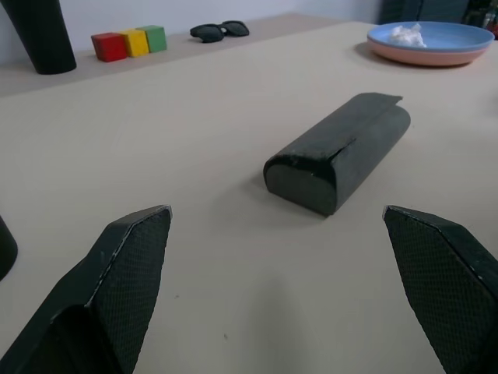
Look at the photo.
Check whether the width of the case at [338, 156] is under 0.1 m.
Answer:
Yep.
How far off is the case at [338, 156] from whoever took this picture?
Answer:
About 7.8 in from the camera.
